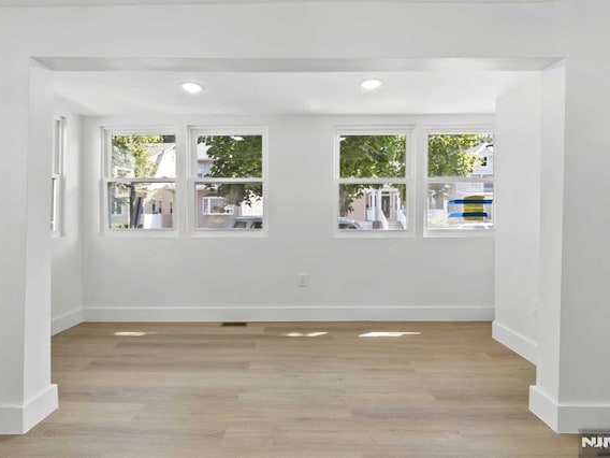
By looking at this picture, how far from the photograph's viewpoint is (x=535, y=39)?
238 cm

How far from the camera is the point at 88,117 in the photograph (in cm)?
482

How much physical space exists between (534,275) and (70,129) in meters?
4.59

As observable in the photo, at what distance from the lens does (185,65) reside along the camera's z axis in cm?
249

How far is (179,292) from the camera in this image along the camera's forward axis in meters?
4.83

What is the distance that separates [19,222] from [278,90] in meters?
2.26

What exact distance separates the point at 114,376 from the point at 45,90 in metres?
1.96

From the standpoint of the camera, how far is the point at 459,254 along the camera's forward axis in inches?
191

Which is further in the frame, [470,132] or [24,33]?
[470,132]

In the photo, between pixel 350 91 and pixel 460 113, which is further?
pixel 460 113

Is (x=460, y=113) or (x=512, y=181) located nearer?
(x=512, y=181)

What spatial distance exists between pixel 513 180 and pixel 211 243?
10.0 ft

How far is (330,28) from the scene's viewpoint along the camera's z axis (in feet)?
7.84

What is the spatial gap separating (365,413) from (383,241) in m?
2.48

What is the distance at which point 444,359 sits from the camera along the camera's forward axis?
3.58 meters

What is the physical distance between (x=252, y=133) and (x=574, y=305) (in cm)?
351

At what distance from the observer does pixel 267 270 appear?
483cm

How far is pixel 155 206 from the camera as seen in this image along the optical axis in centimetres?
495

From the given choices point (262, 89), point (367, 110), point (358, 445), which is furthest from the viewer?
point (367, 110)

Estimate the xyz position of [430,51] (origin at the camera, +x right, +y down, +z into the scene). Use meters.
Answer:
(0.67, -0.95, 2.38)

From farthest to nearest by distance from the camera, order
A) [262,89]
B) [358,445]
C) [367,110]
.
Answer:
[367,110] → [262,89] → [358,445]

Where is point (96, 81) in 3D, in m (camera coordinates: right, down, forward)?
(-1.66, -1.17, 3.53)

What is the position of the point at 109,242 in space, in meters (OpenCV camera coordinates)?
(-2.13, 0.15, 4.84)
